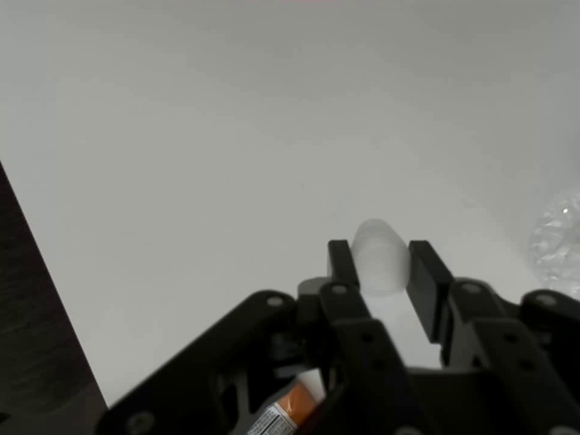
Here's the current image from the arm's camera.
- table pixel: (x=182, y=180)
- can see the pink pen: 0
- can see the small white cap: 1
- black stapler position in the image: no black stapler in view
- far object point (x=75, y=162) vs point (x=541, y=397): point (x=75, y=162)
